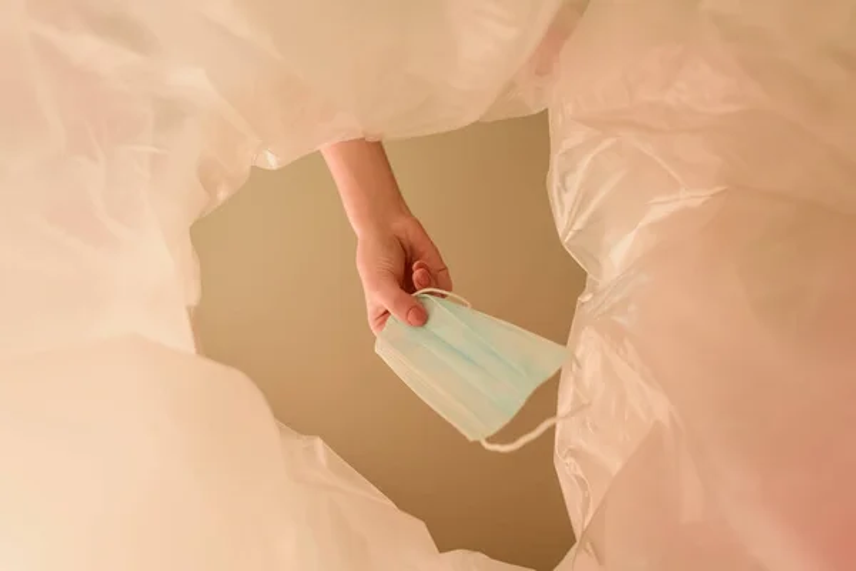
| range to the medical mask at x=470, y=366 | 104.8cm |
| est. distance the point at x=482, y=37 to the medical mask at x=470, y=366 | 24.9cm |
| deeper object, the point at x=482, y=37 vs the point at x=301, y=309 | The point at x=301, y=309 |
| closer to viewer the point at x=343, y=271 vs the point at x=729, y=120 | The point at x=729, y=120 |
